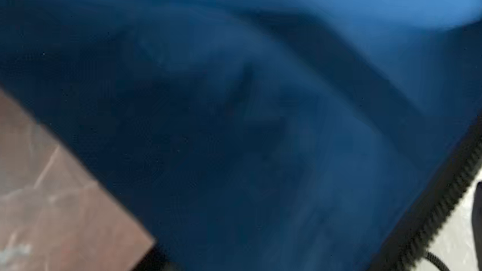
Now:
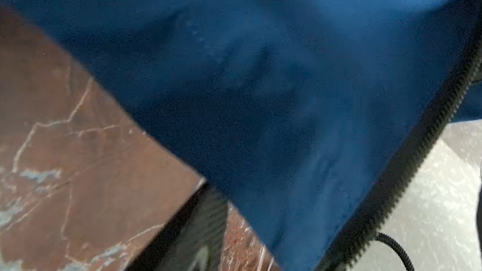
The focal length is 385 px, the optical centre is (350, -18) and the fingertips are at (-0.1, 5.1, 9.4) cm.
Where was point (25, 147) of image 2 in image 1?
out of view
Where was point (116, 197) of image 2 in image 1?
[108, 260]
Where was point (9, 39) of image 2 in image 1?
out of view
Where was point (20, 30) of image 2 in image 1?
out of view
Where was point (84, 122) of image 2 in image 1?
[56, 185]
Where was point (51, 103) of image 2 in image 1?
[9, 170]
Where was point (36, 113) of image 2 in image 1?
out of view
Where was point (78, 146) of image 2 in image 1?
[52, 213]
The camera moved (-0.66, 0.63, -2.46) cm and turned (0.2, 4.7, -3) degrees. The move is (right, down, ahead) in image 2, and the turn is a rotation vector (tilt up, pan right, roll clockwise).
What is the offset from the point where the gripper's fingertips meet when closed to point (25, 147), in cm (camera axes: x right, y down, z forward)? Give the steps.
In image 1: out of view, so can't triangulate
Depth by eye ≈ 10.7 cm
Right of the camera ≈ -9.1 cm
Down from the camera ≈ 4.3 cm
From the fingertips = (right, down, depth) − fingertips = (-9.1, 4.3, 10.7) − (-0.1, 5.1, 9.4) = (-9.0, -0.8, 1.3) cm
Would closing now pinch that exact spot? no
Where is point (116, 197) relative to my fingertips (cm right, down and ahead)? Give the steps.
In image 1: (108, 260)
Lens distortion: small
Without the rotation = (108, 260) rotated by (-0.2, -4.7, 3) degrees = (45, 264)
Shift in x = 45 − 116 = -71 px
Pixels from centre = 45 − 350 = -305 px
Depth = (focal length × move right − pixels from centre × move ahead) / shift = (385 × (-0.66) − (-305) × (-2.46)) / (-71) = (-254.1 − 750.3) / (-71) = -1004.4 / (-71) = 14.1 cm
Right of the camera ≈ -8.6 cm
Down from the camera ≈ 7.4 cm
From the fingertips = (right, down, depth) − fingertips = (-8.6, 7.4, 14.1) − (-0.1, 5.1, 9.4) = (-8.5, 2.3, 4.7) cm
Would closing now pinch that exact spot? no
